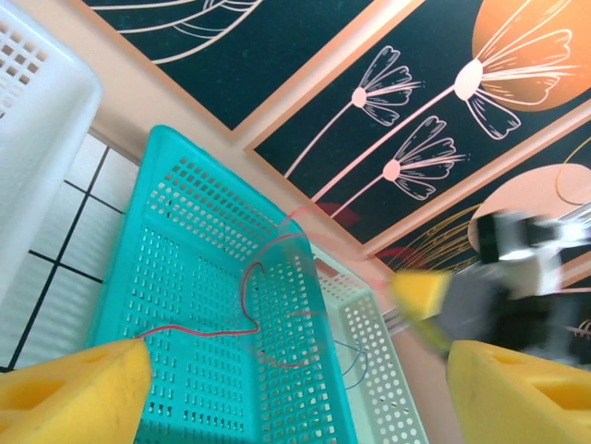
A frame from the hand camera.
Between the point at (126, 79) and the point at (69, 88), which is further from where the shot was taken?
point at (126, 79)

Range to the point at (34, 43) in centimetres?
32.2

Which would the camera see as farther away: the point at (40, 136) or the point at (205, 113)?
point at (205, 113)

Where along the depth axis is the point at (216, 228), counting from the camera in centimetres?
48.7

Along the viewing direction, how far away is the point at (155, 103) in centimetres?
47.8

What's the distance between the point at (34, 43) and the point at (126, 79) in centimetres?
13.4

